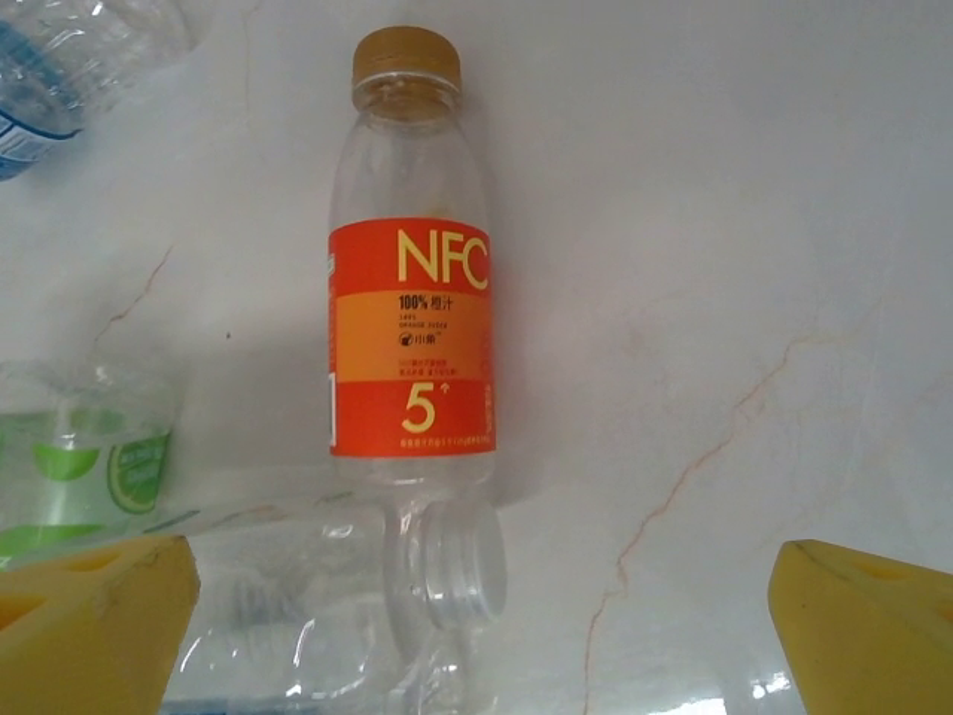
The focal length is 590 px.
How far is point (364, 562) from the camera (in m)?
0.167
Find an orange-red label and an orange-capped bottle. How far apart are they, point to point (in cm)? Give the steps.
Orange-red label: pixel (408, 279), depth ~ 18.4 cm
Orange-capped bottle: pixel (408, 245), depth ~ 18.5 cm
Difference in the image plane ~ 1.1 cm
Depth difference = 18.5 - 18.4 = 0.1 cm
Total distance = sqrt(difference in the image plane**2 + depth difference**2) = sqrt(1.1**2 + 0.1**2) = 1.1 cm
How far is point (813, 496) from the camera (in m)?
0.208
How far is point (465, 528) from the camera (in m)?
0.185
